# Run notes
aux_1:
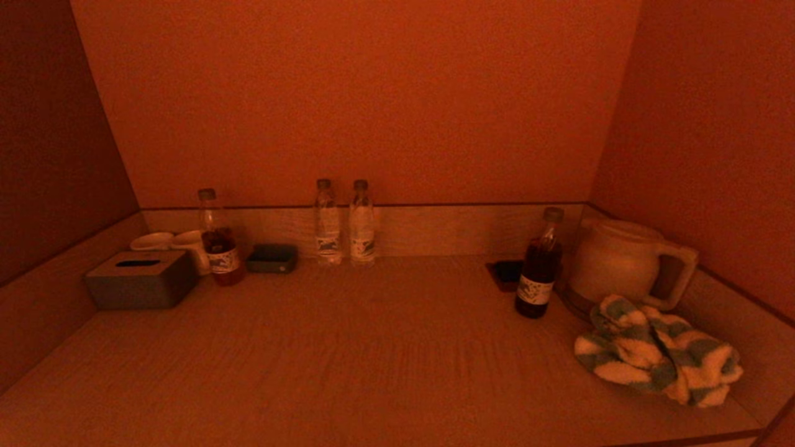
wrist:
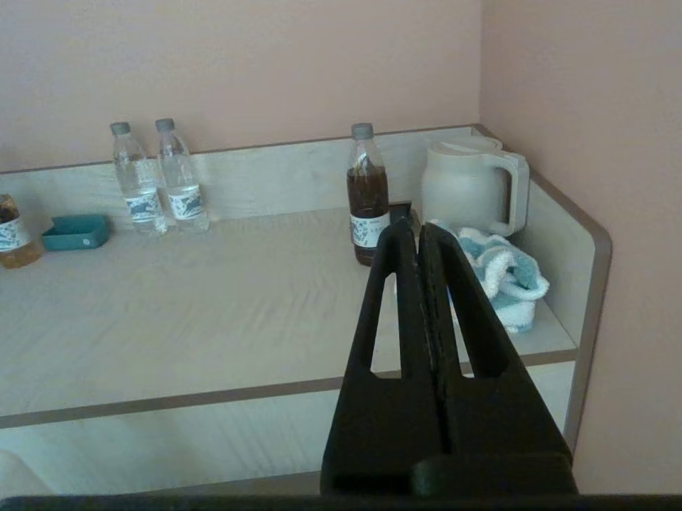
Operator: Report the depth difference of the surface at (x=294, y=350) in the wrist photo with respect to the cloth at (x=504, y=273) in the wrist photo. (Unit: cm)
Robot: 8.7
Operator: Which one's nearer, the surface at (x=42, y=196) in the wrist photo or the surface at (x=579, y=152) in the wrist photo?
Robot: surface at (x=579, y=152) in the wrist photo
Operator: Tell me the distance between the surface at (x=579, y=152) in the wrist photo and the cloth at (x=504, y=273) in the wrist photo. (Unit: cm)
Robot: 17.0
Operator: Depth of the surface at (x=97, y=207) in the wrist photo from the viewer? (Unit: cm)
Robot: 101.0
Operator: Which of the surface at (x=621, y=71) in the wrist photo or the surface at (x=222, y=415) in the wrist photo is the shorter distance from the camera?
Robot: surface at (x=621, y=71) in the wrist photo
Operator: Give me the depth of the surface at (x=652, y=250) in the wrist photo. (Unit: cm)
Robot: 40.8
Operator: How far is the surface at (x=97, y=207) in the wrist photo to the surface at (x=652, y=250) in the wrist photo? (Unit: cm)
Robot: 101.0
